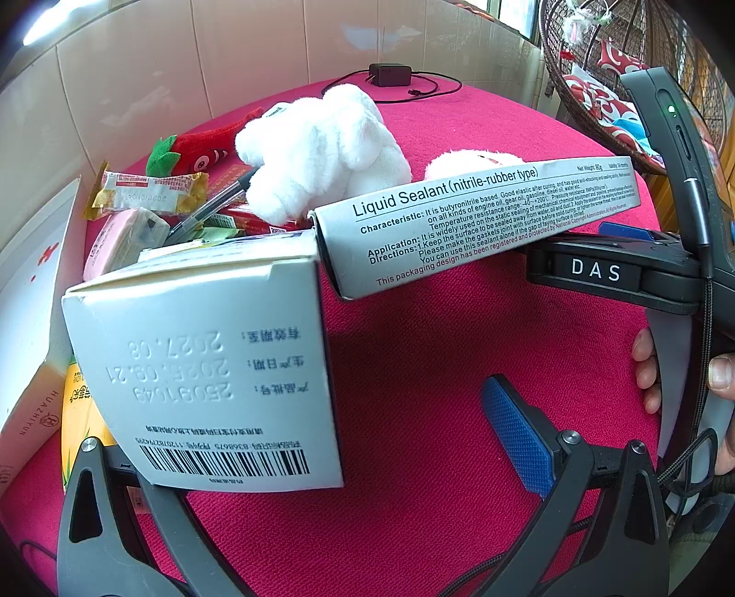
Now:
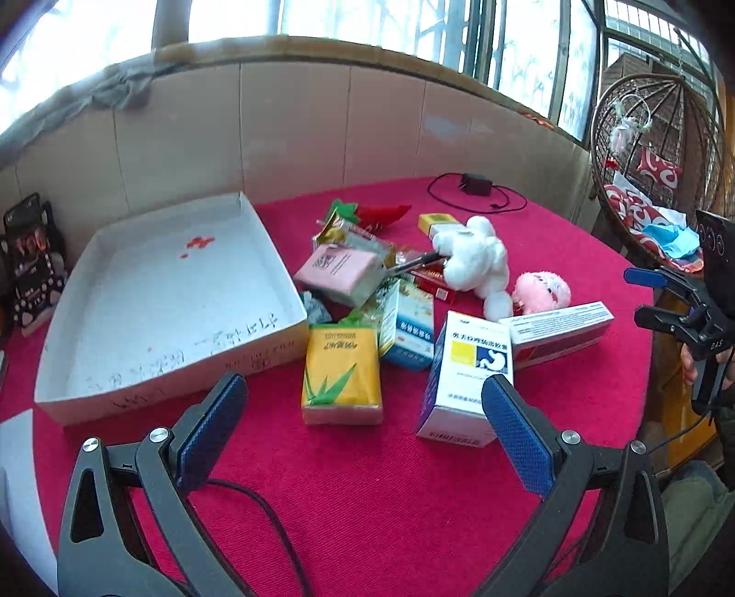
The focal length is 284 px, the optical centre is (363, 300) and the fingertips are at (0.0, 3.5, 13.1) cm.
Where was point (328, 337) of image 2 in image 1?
[75, 380]
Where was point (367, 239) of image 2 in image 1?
[143, 186]
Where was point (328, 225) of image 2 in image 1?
[97, 188]
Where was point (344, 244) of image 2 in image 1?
[114, 209]
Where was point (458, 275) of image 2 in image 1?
[271, 196]
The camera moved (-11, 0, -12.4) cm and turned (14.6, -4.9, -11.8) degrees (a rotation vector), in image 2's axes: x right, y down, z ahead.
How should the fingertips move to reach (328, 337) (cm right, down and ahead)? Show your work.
In image 1: (75, 380)
Lens distortion: too large to triangulate
Depth ≈ 20.3 cm
Right of the camera = (x - centre x) × depth / focal length = (328 - 363) × 20.3 / 284 = -2.5 cm
Down from the camera = (y - centre y) × depth / focal length = (337 - 300) × 20.3 / 284 = 2.6 cm
Offset = (right, down, depth) - fingertips = (-2.5, 2.6, 20.3) - (0.0, 3.5, 13.1) = (-2.5, -0.9, 7.2) cm
Would closing now pinch that exact spot? no
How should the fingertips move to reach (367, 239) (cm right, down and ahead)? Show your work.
In image 1: (143, 186)
Lens distortion: too large to triangulate
Depth ≈ 27.0 cm
Right of the camera = (x - centre x) × depth / focal length = (367 - 363) × 27.0 / 284 = 0.4 cm
Down from the camera = (y - centre y) × depth / focal length = (239 - 300) × 27.0 / 284 = -5.8 cm
Offset = (right, down, depth) - fingertips = (0.4, -5.8, 27.0) - (0.0, 3.5, 13.1) = (0.4, -9.3, 13.9) cm
Would closing now pinch that exact spot? no
